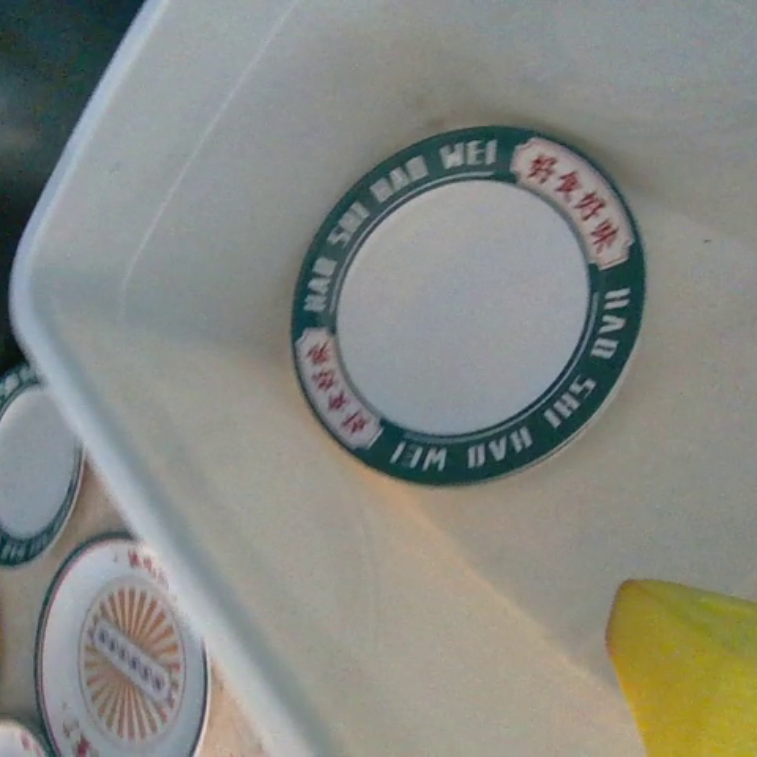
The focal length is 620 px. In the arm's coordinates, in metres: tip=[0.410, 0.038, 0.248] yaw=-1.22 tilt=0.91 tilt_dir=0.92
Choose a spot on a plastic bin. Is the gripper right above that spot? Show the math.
Plastic bin: at (385, 615)
Where the gripper would land: (598, 569)
Error right in the picture ≈ -0.056 m
Error up in the picture ≈ -0.014 m
Picture right, in the arm's axes = (cos(yaw), sin(yaw)) = (cos(-1.22), sin(-1.22)) = (0.344, -0.939)
Picture up, in the arm's axes = (-sin(yaw), cos(yaw)) = (0.939, 0.344)
Move = error right × picture right + error up × picture up = -0.056 × (0.344, -0.939) + (-0.014) × (0.939, 0.344) = (-0.032, 0.048) m
Goal = tip + move = (0.410, 0.038) + (-0.032, 0.048) = (0.378, 0.086) m
Distance to move = √((-0.032)² + 0.048²) = 0.058 m
Lined up (within 0.02 m)? 0.058 ≥ 0.02, so no
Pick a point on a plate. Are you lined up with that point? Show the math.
Plate: at (472, 284)
Where the gripper would land: (598, 569)
Error right in the picture ≈ -0.040 m
Error up in the picture ≈ 0.144 m
Picture right, in the arm's axes = (cos(yaw), sin(yaw)) = (cos(-1.22), sin(-1.22)) = (0.344, -0.939)
Picture up, in the arm's axes = (-sin(yaw), cos(yaw)) = (0.939, 0.344)
Move = error right × picture right + error up × picture up = -0.040 × (0.344, -0.939) + 0.144 × (0.939, 0.344) = (0.121, 0.087) m
Goal = tip + move = (0.410, 0.038) + (0.121, 0.087) = (0.531, 0.125) m
Distance to move = √(0.121² + 0.087²) = 0.149 m
Lined up (within 0.02 m)? 0.149 ≥ 0.02, so no
